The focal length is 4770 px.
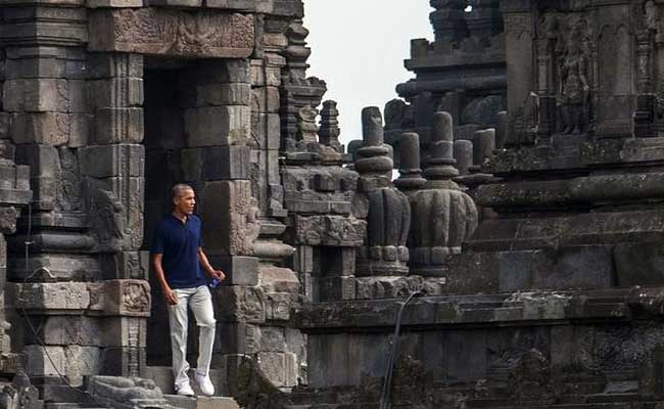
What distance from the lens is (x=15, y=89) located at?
48.3 metres

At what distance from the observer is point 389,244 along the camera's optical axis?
54094mm

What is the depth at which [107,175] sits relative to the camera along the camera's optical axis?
159 ft

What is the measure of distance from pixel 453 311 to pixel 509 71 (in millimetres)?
2731

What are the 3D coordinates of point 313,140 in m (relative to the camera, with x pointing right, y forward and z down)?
(-0.21, 53.22, -0.71)

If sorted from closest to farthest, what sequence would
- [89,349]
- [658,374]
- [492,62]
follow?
[658,374] → [89,349] → [492,62]

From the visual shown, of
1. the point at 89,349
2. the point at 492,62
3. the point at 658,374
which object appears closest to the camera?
the point at 658,374

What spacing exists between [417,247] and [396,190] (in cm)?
112

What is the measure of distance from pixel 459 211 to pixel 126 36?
7385 millimetres

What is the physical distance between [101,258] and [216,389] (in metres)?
1.91

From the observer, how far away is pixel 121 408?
45.5 meters

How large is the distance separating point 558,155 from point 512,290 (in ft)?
4.04

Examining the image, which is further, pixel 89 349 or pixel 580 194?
pixel 89 349

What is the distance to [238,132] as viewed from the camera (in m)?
49.9

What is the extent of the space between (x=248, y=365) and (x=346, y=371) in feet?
2.79

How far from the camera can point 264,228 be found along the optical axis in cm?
5119

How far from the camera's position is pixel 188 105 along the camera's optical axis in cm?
5000

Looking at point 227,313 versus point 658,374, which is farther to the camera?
point 227,313

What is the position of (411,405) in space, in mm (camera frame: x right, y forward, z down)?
(548, 33000, 1390)

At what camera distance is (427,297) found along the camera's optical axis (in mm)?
33812

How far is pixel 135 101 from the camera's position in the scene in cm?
4862

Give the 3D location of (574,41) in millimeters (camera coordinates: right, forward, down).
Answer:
(1753, 34438, -1177)

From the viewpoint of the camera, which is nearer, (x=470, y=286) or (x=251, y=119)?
(x=470, y=286)
